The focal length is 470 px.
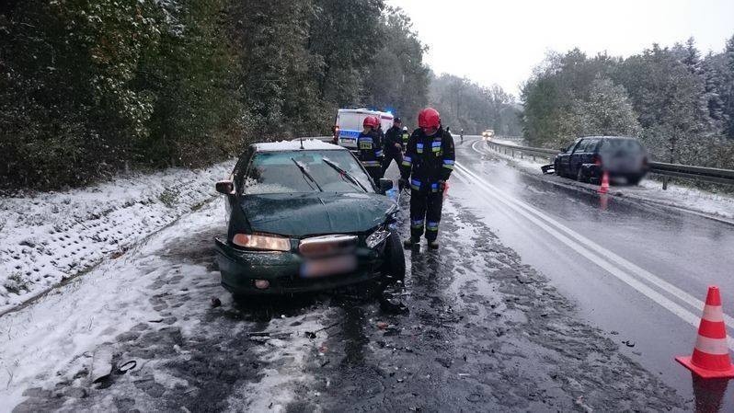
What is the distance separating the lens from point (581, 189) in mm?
14882

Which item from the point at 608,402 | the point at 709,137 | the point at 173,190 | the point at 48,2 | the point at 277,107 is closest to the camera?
the point at 608,402

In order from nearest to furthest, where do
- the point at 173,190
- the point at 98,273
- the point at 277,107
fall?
the point at 98,273
the point at 173,190
the point at 277,107

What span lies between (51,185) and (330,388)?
7.38 metres

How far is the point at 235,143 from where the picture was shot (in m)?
17.8

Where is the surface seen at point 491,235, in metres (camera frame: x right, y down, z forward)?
(2.10, 0.50, 7.98)

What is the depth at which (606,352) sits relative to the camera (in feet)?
12.6

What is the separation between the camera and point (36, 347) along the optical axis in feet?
13.4

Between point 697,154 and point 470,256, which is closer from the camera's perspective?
point 470,256

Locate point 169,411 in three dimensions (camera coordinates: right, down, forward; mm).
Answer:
(-1285, 1336, 3083)

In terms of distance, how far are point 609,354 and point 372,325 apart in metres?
1.98

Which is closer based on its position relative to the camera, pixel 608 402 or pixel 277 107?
pixel 608 402

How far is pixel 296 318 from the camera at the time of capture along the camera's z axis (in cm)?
454

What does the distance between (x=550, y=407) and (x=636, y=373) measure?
0.91 meters

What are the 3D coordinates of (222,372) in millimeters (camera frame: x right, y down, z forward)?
(-1090, 1252, 3560)

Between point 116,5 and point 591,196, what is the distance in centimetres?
1217

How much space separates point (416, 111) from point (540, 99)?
17740 mm

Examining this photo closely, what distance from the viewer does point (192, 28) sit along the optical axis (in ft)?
39.8

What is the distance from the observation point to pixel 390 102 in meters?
61.5

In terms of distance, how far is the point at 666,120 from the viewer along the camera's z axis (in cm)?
4296

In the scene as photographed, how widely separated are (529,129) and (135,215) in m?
70.2

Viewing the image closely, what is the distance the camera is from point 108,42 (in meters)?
7.68
